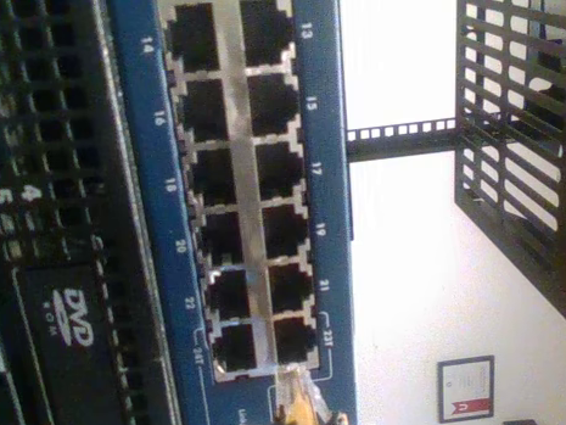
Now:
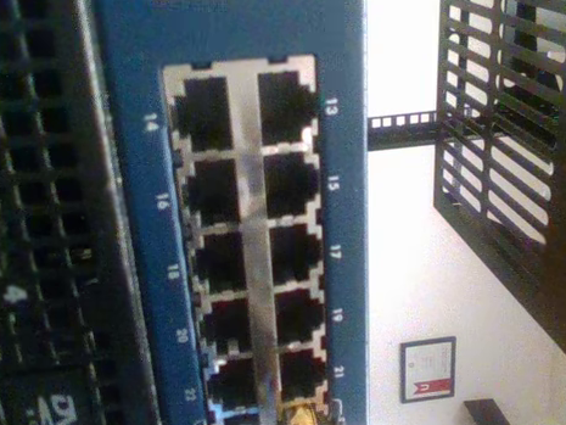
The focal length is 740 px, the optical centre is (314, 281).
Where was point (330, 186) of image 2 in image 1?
[308, 106]
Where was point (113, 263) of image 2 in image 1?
[116, 167]
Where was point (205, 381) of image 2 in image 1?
[202, 291]
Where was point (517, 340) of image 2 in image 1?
[558, 359]
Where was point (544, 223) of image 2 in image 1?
[556, 205]
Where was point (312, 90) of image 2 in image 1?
[288, 16]
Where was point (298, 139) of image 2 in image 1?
[278, 61]
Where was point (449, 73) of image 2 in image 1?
[467, 70]
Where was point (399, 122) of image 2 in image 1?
[426, 128]
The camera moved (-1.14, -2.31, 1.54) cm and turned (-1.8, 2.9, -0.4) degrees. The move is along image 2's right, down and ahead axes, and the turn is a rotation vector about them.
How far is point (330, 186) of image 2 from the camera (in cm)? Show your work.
In image 1: (308, 106)
Lens distortion: small
Corrected for the turn = (308, 106) rotated by (1.8, -2.9, 0.4) degrees = (272, 81)
Parallax in y = 81 - 186 = -105 px
Pixels from centre = 81 - 281 = -200 px
Depth = (focal length × move down - pixels from centre × move ahead) / parallax = (740 × (-2.31) - (-200) × 1.54) / (-105) = (-1709.4 - (-308)) / (-105) = -1401.4 / (-105) = 13.3 cm
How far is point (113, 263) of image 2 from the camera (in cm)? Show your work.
In image 1: (116, 167)
Lens distortion: small
Corrected for the turn = (116, 167) rotated by (1.8, -2.9, 0.4) degrees = (75, 140)
Parallax in y = 140 - 263 = -123 px
Pixels from centre = 140 - 281 = -141 px
Depth = (focal length × move down - pixels from centre × move ahead) / parallax = (740 × (-2.31) - (-141) × 1.54) / (-123) = (-1709.4 - (-217.14)) / (-123) = -1492.26 / (-123) = 12.1 cm
